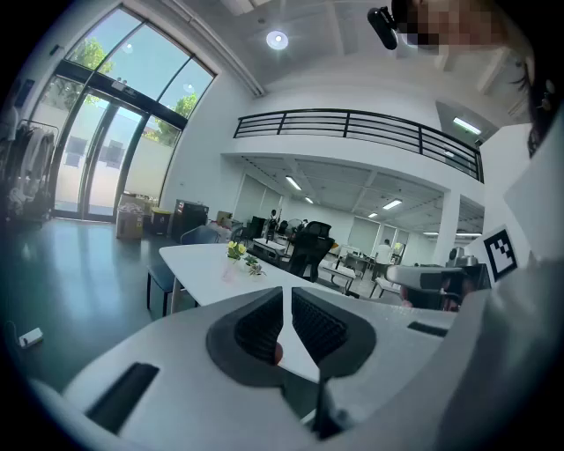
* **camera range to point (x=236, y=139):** 123.7 in
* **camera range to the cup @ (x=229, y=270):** 26.3 in
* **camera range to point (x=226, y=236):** 128.6 in
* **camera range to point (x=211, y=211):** 142.3 in
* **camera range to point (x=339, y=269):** 83.5 in
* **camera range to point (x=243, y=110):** 131.0 in
